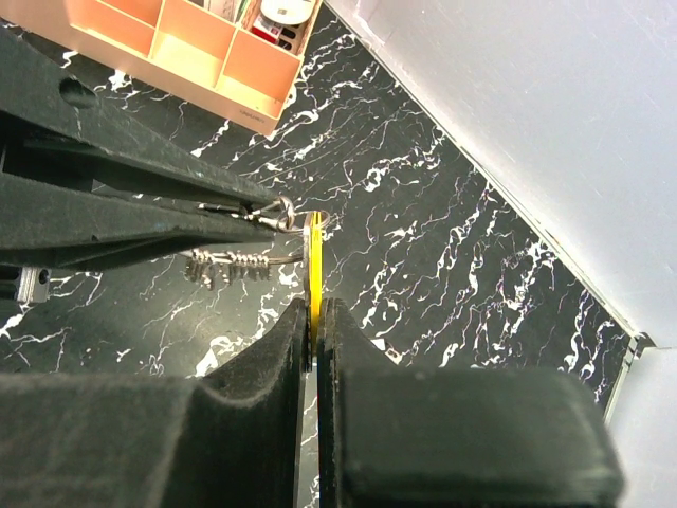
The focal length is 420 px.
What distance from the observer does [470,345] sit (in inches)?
23.61

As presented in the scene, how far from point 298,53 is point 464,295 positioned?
411mm

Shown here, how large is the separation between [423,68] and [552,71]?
19.7cm

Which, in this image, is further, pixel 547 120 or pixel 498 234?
pixel 498 234

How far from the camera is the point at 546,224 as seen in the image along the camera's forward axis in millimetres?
729

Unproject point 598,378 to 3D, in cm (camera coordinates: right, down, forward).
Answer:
(43.1, 20.0, 68.6)

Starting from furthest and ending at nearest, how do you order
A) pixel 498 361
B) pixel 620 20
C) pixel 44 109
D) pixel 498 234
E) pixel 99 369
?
pixel 498 234, pixel 498 361, pixel 620 20, pixel 99 369, pixel 44 109

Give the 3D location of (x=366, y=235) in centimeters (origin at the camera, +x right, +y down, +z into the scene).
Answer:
(3.8, -3.1, 58.0)

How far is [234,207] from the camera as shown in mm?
166

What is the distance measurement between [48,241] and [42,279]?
0.065 meters

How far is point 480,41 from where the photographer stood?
1.971ft

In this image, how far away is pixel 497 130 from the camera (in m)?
0.676

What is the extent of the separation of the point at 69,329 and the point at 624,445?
0.803 m

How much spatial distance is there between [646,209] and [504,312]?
0.262 meters

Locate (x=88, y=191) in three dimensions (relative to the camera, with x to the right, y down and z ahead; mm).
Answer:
(-100, -27, 165)

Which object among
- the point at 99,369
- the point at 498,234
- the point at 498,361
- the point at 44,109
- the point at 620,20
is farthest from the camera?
the point at 498,234

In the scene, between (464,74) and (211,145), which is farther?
(464,74)

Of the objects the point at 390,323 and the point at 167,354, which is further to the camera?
the point at 390,323

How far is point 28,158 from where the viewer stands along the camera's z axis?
131 millimetres

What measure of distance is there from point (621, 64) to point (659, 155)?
0.138m

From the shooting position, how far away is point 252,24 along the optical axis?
58.2cm

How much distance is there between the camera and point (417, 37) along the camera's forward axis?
25.61 inches

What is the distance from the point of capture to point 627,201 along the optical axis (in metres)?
0.629
